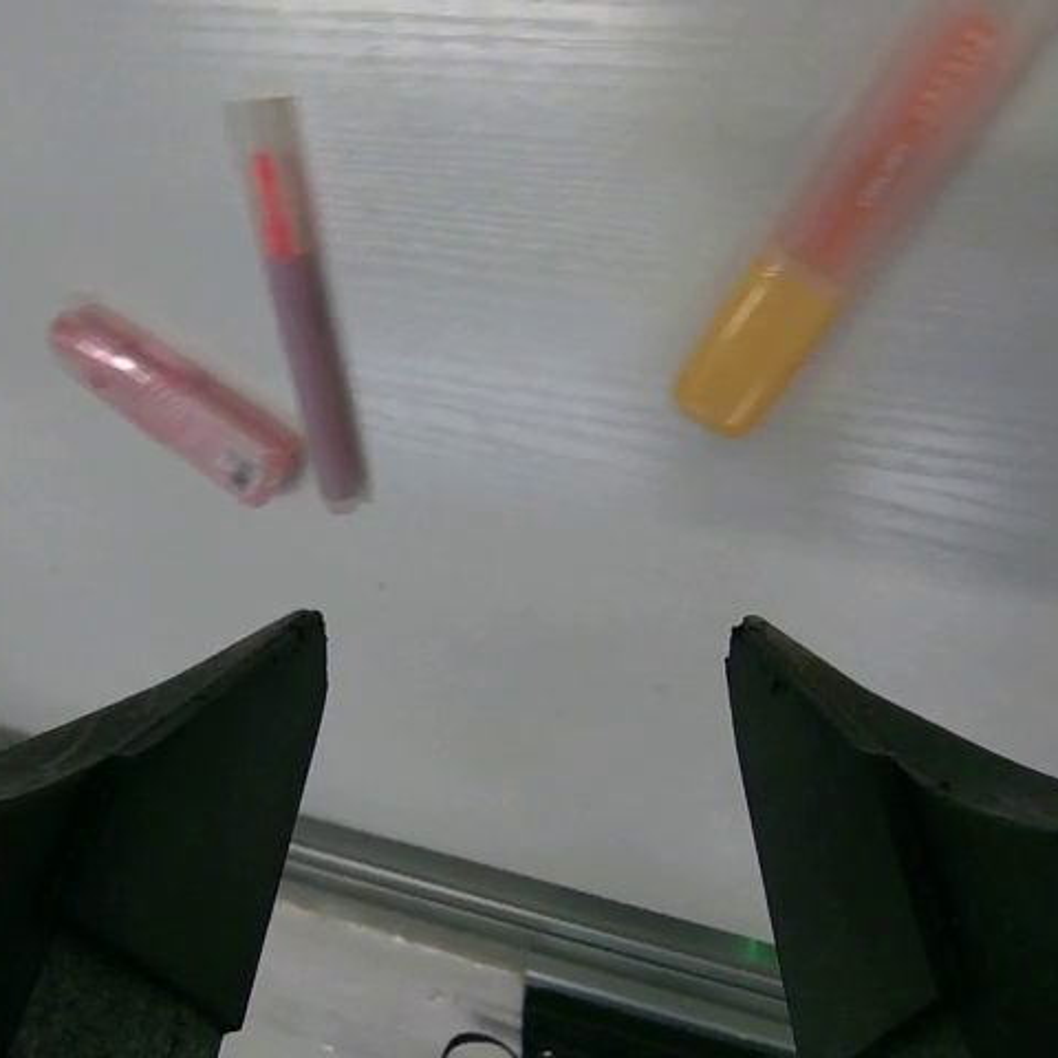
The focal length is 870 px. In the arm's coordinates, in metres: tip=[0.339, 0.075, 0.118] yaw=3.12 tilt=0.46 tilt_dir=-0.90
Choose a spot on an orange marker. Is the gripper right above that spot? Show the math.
Orange marker: pixel (966, 54)
Spot straight below the gripper: (653, 411)
Error right in the image ~ 0.061 m
Error up in the image ~ 0.086 m
Image right, in the arm's axes = (cos(yaw), sin(yaw)) = (cos(3.12), sin(3.12)) = (-1.000, 0.022)
Image up, in the arm's axes = (-sin(yaw), cos(yaw)) = (-0.022, -1.000)
Move = error right * image right + error up * image up = 0.061 * (-1.000, 0.022) + 0.086 * (-0.022, -1.000) = (-0.063, -0.085) m
New position = tip + move = (0.339, 0.075) + (-0.063, -0.085) = (0.276, -0.010) m
Distance to move = sqrt((-0.063)**2 + (-0.085)**2) = 0.106 m
Lined up (within 0.02 m)? 0.106 >= 0.02, so no
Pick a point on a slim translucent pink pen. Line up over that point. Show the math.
Slim translucent pink pen: pixel (261, 122)
Spot straight below the gripper: (653, 411)
Error right in the image ~ -0.105 m
Error up in the image ~ 0.070 m
Image right, in the arm's axes = (cos(yaw), sin(yaw)) = (cos(3.12), sin(3.12)) = (-1.000, 0.022)
Image up, in the arm's axes = (-sin(yaw), cos(yaw)) = (-0.022, -1.000)
Move = error right * image right + error up * image up = -0.105 * (-1.000, 0.022) + 0.070 * (-0.022, -1.000) = (0.103, -0.072) m
New position = tip + move = (0.339, 0.075) + (0.103, -0.072) = (0.442, 0.003) m
Distance to move = sqrt(0.103**2 + (-0.072)**2) = 0.126 m
Already lined up (within 0.02 m)? 0.126 >= 0.02, so no
